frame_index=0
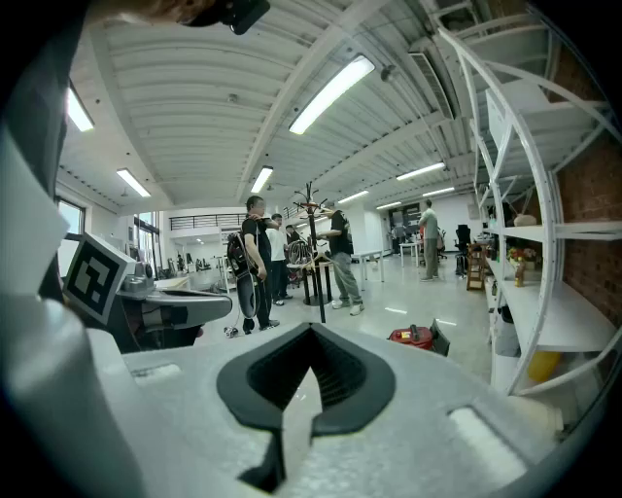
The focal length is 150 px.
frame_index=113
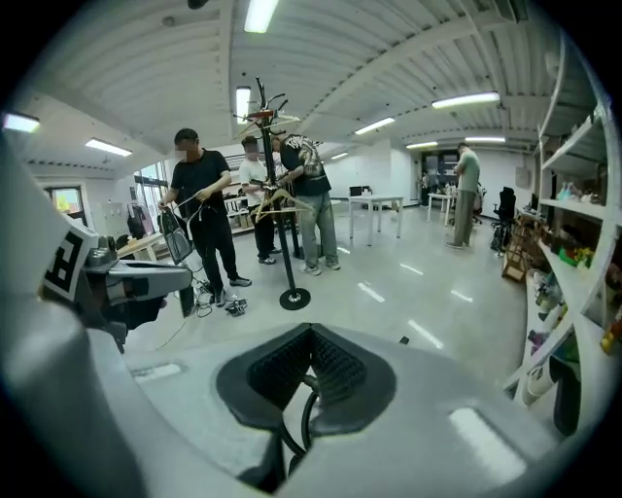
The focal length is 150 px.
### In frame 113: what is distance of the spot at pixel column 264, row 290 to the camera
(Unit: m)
1.49 meters.

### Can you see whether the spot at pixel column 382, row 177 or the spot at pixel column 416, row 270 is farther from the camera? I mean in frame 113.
The spot at pixel column 382, row 177.

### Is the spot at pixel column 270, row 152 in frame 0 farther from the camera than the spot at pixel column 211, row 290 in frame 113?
Yes.

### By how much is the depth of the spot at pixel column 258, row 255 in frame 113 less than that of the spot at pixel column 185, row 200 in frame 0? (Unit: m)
1.28 meters.

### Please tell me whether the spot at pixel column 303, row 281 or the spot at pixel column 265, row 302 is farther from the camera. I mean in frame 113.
The spot at pixel column 303, row 281.

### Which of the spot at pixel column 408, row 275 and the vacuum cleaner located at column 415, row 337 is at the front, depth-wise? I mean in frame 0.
The vacuum cleaner located at column 415, row 337.

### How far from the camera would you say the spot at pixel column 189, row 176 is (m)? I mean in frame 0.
2.38 meters.

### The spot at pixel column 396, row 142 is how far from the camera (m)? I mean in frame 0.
2.03 meters.

